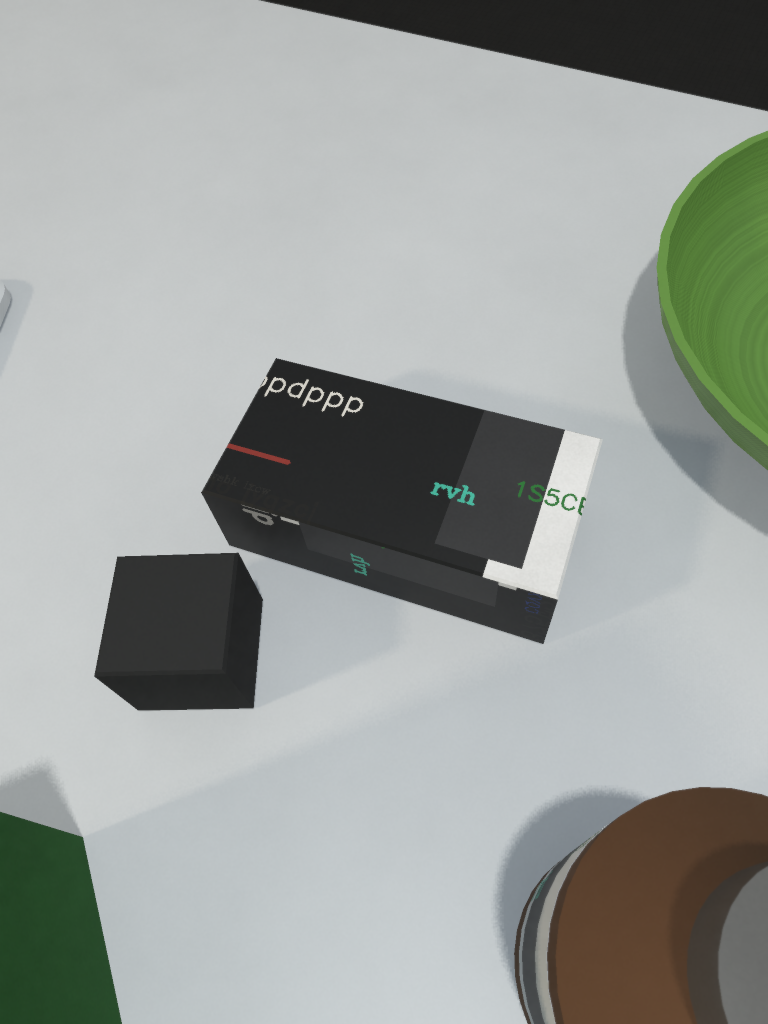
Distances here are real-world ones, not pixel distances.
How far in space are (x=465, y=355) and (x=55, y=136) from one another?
24.4 centimetres

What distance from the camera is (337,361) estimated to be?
11.37 inches

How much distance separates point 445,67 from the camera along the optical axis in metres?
0.38

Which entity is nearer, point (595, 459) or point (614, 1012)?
point (614, 1012)

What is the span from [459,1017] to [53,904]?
0.329 ft

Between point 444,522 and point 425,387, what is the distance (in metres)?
0.08

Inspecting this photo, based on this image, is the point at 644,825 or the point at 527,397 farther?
the point at 527,397

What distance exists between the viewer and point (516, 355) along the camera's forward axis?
11.19 inches

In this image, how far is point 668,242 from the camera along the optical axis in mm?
247

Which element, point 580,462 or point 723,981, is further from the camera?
point 580,462

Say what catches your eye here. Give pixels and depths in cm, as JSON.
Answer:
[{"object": "cube", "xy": [181, 632], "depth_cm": 20.1}]

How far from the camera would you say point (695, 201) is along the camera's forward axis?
0.861ft

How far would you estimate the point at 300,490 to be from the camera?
0.22m

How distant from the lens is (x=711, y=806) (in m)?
0.12

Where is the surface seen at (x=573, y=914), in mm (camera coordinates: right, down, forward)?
(30, 63, 120)

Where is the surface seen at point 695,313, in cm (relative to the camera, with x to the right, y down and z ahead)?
(10.8, -6.9, 26.5)

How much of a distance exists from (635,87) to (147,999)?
40.5cm

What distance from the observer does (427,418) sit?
0.23m
